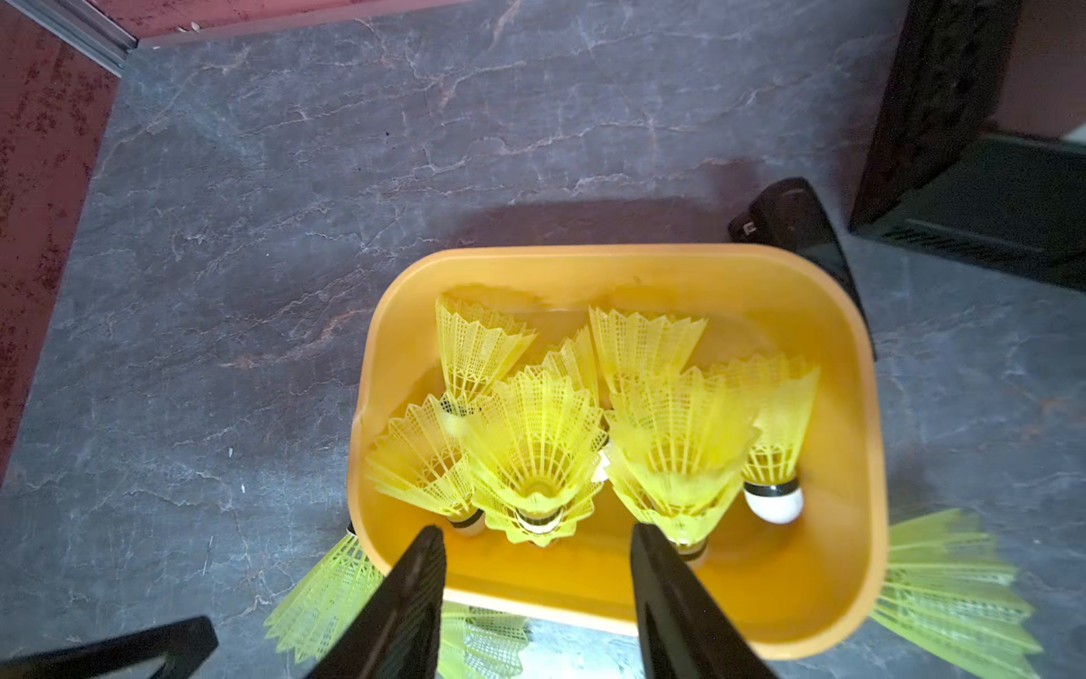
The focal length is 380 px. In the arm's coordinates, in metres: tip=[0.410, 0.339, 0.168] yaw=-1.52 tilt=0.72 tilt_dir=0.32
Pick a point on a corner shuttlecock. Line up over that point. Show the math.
Corner shuttlecock: pixel (533, 437)
Going straight down, the gripper lands at: (576, 496)
Gap right in the picture ≈ -0.023 m
Gap up in the picture ≈ 0.023 m
Picture right, in the arm's axes = (cos(yaw), sin(yaw)) = (cos(-1.52), sin(-1.52)) = (0.051, -0.999)
Picture up, in the arm's axes = (-sin(yaw), cos(yaw)) = (0.999, 0.051)
Move = gap right * picture right + gap up * picture up = -0.023 * (0.051, -0.999) + 0.023 * (0.999, 0.051) = (0.022, 0.024) m
Target = tip + move = (0.410, 0.339) + (0.022, 0.024) = (0.432, 0.363) m
Distance to move = sqrt(0.022^2 + 0.024^2) = 0.033 m
Already lined up (within 0.02 m)? 0.033 >= 0.02, so no
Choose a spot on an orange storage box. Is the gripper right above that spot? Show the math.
Orange storage box: pixel (793, 581)
Going straight down, the gripper lands at: (576, 496)
Gap right in the picture ≈ 0.095 m
Gap up in the picture ≈ -0.038 m
Picture right, in the arm's axes = (cos(yaw), sin(yaw)) = (cos(-1.52), sin(-1.52)) = (0.051, -0.999)
Picture up, in the arm's axes = (-sin(yaw), cos(yaw)) = (0.999, 0.051)
Move = gap right * picture right + gap up * picture up = 0.095 * (0.051, -0.999) + (-0.038) * (0.999, 0.051) = (-0.033, -0.097) m
Target = tip + move = (0.410, 0.339) + (-0.033, -0.097) = (0.377, 0.242) m
Distance to move = sqrt((-0.033)^2 + (-0.097)^2) = 0.102 m
Lined up (within 0.02 m)? 0.102 >= 0.02, so no
